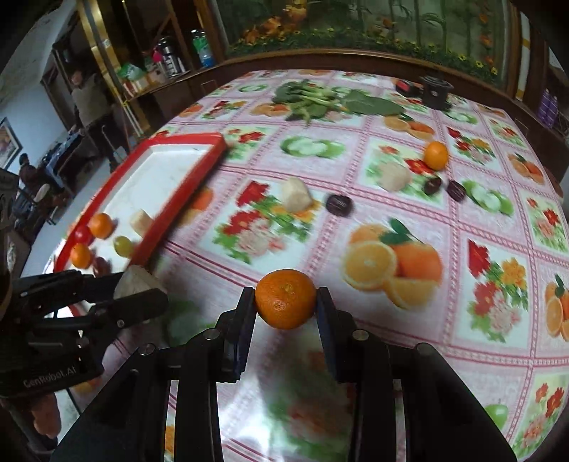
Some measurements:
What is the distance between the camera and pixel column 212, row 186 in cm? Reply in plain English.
I'd say 25.1 centimetres.
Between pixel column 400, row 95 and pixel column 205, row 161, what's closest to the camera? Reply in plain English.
Pixel column 205, row 161, by the look of it.
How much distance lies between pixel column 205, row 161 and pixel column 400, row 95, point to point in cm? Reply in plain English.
Roughly 41.2 centimetres.
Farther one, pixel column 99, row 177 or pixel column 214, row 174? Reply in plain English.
I'd go with pixel column 99, row 177.
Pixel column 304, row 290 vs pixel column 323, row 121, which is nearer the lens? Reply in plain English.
Pixel column 304, row 290 is in front.
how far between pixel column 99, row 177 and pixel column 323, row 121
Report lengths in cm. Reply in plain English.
Just about 321.0 centimetres.
